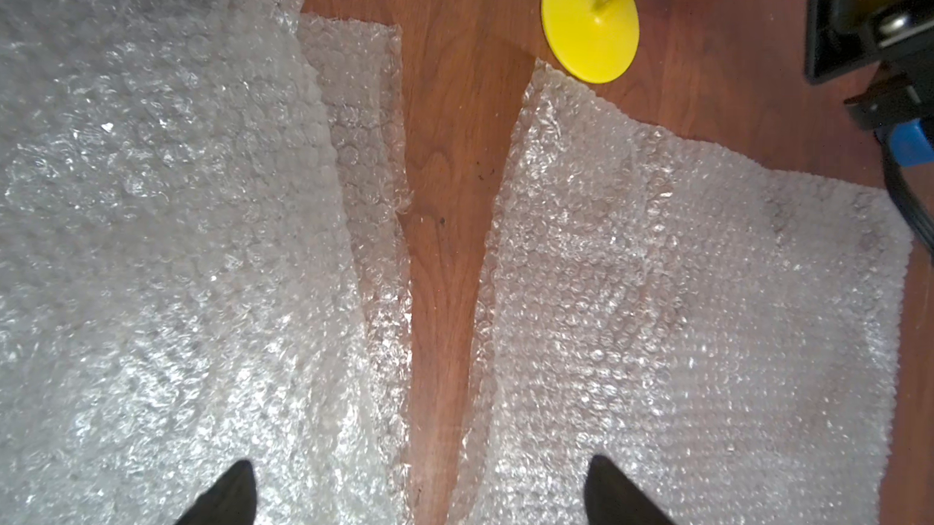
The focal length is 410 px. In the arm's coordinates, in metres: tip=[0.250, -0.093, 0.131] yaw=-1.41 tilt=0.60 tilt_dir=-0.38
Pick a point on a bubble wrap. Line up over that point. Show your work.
Bubble wrap: at (689, 330)
Going straight down, the gripper lands at: (352, 356)
Gap right in the image ~ 0.224 m
Gap up in the image ~ -0.003 m
Image right, in the arm's axes = (cos(yaw), sin(yaw)) = (cos(-1.41), sin(-1.41)) = (0.160, -0.987)
Image up, in the arm's axes = (-sin(yaw), cos(yaw)) = (0.987, 0.160)
Move = gap right * image right + gap up * image up = 0.224 * (0.160, -0.987) + (-0.003) * (0.987, 0.160) = (0.033, -0.222) m
Goal = tip + move = (0.250, -0.093) + (0.033, -0.222) = (0.283, -0.315) m
Distance to move = sqrt(0.033**2 + (-0.222)**2) = 0.224 m
Lined up to begin with (within 0.02 m)? 0.224 >= 0.02, so no
